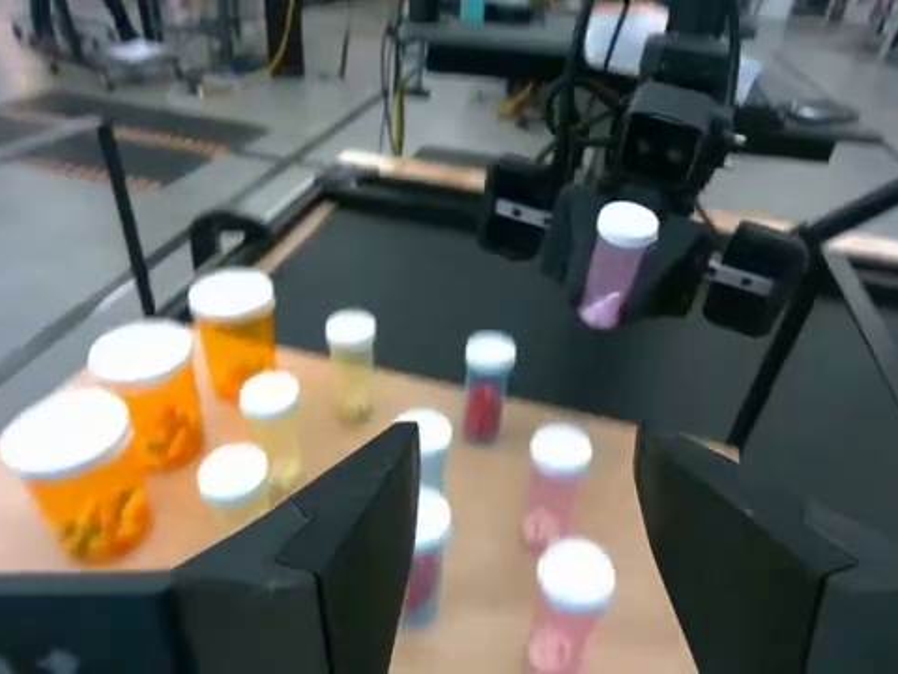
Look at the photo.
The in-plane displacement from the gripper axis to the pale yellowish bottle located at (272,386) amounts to 4.2 in left and 2.4 in down.
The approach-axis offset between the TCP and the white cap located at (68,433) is 4.9 in.
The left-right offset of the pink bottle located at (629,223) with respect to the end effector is 2.3 in right.
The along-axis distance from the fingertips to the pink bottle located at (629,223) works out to 6.9 in.
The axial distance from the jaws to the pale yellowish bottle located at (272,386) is 6.5 in.
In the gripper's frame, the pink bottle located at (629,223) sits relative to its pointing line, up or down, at 0.5 in up.
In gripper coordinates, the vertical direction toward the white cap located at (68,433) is down.
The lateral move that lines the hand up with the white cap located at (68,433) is 7.0 in left.
